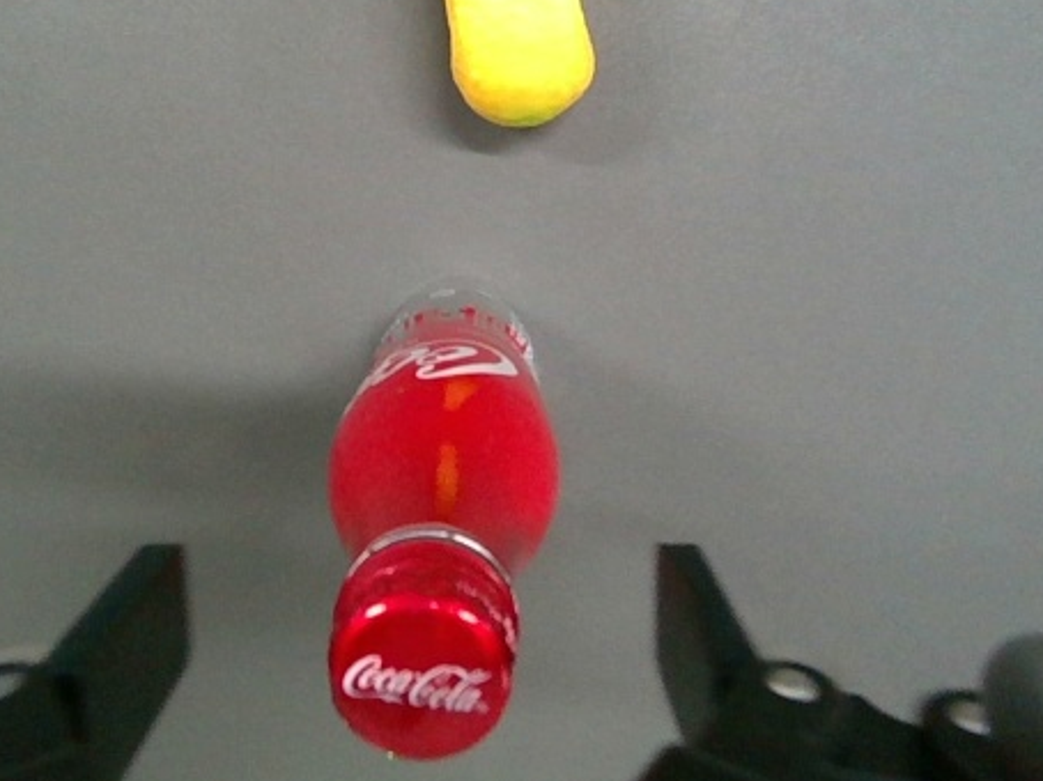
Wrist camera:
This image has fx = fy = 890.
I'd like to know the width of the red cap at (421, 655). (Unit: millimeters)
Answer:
25 mm
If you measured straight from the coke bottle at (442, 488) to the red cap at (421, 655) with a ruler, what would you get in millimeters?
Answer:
43 mm
